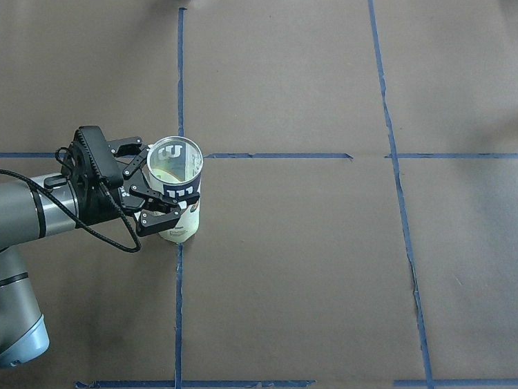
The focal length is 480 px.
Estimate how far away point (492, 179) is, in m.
0.890
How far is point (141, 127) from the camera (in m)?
0.921
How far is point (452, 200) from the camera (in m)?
0.867
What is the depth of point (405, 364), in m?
0.768
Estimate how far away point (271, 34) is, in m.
0.997
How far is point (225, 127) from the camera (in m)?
0.925
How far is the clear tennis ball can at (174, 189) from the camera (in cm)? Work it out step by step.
True span ≈ 7.0 cm
Endpoints: (149, 189), (199, 189)
Apparent span = 199 - 149 = 50 px
Depth = focal length * true span / apparent span = 480 * 7.0 / 50 = 67.2 cm
